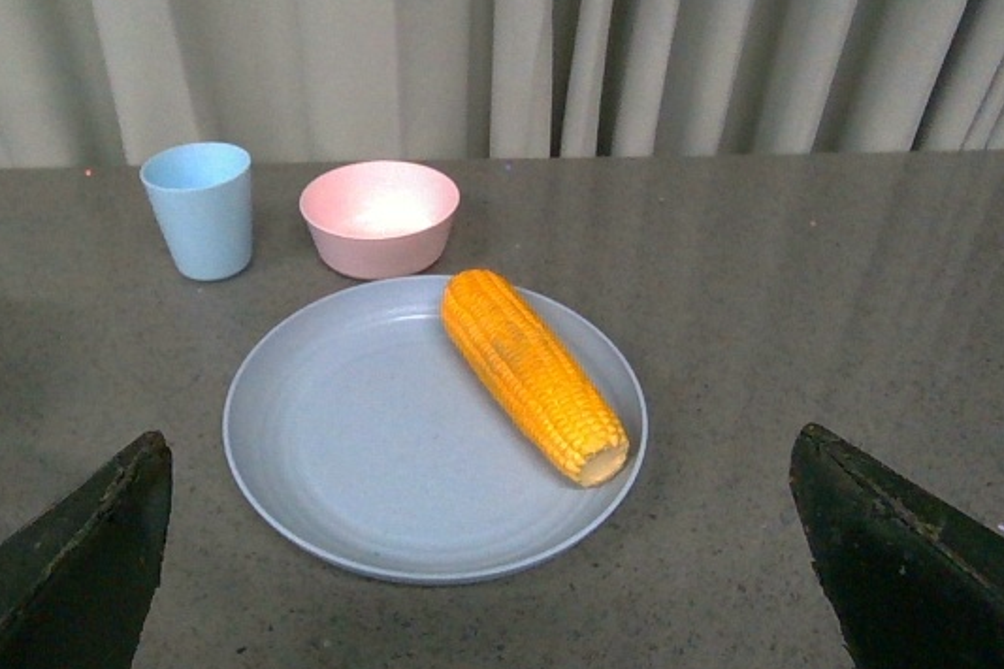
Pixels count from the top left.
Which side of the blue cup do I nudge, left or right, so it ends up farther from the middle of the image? right
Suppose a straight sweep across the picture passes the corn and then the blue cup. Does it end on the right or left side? left
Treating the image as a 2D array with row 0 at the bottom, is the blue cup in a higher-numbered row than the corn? yes
